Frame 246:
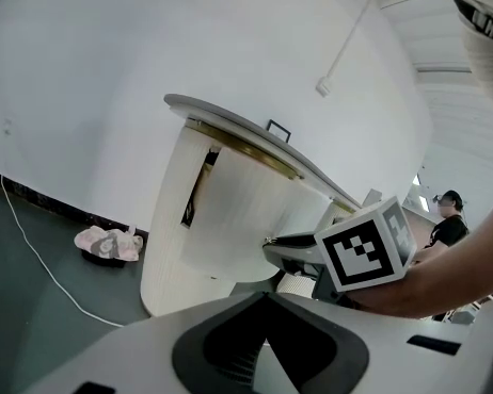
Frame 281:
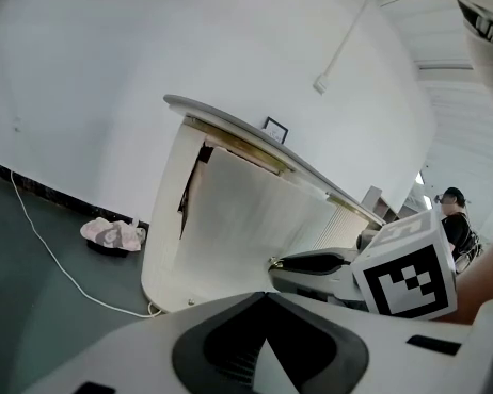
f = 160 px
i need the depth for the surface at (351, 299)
0.096 meters
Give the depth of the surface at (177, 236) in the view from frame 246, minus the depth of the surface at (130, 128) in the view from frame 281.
-0.327 meters
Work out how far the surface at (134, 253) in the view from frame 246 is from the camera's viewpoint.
0.692 meters
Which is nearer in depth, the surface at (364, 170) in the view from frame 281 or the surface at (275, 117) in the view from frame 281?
the surface at (275, 117) in the view from frame 281
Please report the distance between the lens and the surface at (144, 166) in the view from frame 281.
0.833 meters
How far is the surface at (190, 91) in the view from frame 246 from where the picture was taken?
0.720 meters
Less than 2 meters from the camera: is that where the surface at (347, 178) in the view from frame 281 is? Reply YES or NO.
YES
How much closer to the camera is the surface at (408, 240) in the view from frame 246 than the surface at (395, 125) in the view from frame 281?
1.035 meters
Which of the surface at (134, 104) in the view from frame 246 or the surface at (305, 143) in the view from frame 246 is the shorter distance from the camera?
the surface at (134, 104) in the view from frame 246
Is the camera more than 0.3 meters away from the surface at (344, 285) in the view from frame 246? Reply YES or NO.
NO
